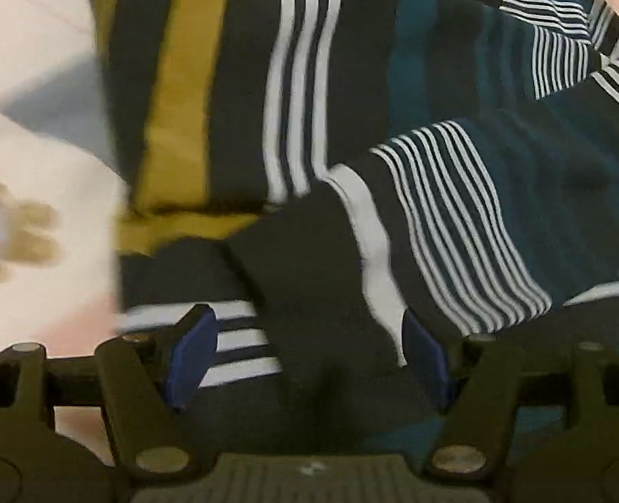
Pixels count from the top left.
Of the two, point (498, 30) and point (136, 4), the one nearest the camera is point (136, 4).
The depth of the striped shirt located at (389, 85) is 28.4 centimetres.
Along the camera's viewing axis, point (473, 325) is 27.1 centimetres out.
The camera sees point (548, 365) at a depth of 9.1 centimetres.
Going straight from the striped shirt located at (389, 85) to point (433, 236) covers 9.4 centimetres.
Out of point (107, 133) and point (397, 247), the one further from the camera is point (397, 247).
